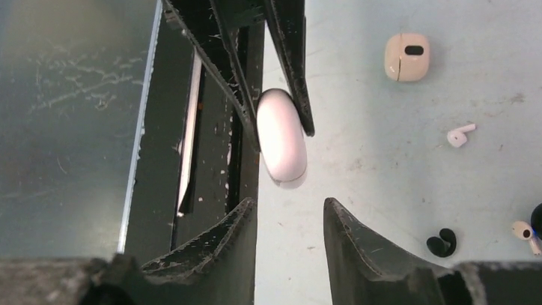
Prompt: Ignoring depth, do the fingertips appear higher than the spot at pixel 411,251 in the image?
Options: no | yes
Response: yes

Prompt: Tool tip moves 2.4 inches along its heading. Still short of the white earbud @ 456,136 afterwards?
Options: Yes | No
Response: Yes

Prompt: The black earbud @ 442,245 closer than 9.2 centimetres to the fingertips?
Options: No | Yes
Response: No

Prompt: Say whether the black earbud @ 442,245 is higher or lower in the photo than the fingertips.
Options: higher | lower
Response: lower

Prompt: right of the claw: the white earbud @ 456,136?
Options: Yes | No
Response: Yes

